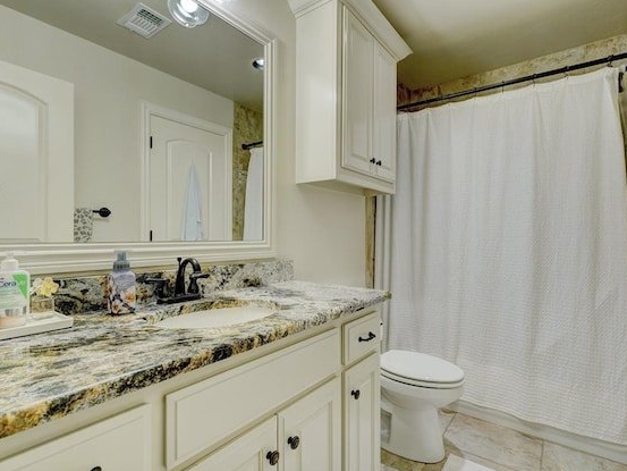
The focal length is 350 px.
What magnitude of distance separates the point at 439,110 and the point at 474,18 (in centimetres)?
51

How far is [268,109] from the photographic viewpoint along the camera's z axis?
61.2 inches

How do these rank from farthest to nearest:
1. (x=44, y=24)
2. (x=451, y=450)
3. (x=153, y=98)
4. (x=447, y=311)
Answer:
(x=447, y=311), (x=451, y=450), (x=153, y=98), (x=44, y=24)

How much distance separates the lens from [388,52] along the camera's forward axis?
1895 mm

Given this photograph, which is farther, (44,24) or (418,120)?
(418,120)

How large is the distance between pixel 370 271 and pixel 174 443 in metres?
1.86

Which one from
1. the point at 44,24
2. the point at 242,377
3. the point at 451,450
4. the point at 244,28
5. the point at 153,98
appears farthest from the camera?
the point at 451,450

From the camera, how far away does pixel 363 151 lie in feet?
5.55

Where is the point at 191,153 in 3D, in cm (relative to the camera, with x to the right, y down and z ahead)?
(-47, -31, 133)

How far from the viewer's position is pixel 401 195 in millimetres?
2295

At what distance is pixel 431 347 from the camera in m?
2.17

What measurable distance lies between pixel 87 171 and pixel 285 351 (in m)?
0.79

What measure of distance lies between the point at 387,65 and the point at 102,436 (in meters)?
1.98

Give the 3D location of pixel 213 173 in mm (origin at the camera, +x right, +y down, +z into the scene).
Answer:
(-401, -252, 1405)

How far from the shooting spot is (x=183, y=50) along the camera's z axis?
4.28ft

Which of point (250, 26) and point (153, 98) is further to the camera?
point (250, 26)

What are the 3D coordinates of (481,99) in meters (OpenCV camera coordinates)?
(1.00, -0.81, 2.01)

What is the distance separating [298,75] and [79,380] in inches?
60.5

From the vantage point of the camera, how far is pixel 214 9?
1359 millimetres

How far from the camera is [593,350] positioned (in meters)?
1.67

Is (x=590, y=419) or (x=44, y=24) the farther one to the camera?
(x=590, y=419)

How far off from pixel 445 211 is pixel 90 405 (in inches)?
80.4

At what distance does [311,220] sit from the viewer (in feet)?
5.85
